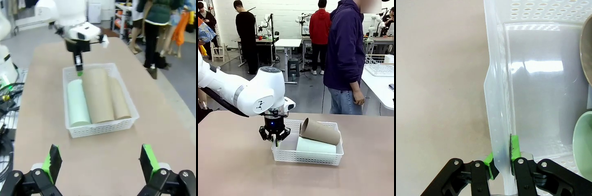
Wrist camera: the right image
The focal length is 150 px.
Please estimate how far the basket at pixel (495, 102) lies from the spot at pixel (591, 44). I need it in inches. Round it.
5 in.
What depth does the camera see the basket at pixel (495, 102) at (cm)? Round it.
10 cm.
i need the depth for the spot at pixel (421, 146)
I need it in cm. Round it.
22 cm.
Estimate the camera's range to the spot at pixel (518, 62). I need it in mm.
170 mm.
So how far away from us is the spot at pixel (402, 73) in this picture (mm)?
188 mm.
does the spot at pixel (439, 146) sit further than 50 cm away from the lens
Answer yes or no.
No.
